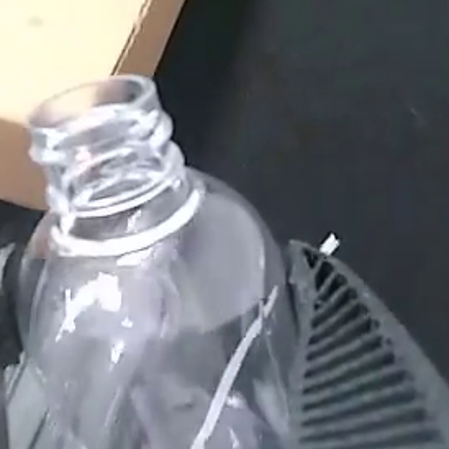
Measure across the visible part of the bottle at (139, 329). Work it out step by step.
Physical size ≈ 4.1 cm
Edges: (26, 343), (290, 312)
Apparent size = √((290 − 26)² + (343 − 312)²) = 266 px
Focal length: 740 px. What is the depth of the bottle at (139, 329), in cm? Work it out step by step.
Depth = focal length × physical size / apparent size = 740 × 4.1 / 266 = 11.4 cm
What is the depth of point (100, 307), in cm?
11.1
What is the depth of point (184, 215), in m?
0.113
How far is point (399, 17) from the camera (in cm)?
28.6
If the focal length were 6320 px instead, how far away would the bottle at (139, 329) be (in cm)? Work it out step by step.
Depth = focal length × physical size / apparent size = 6320 × 4.1 / 266 = 97.4 cm
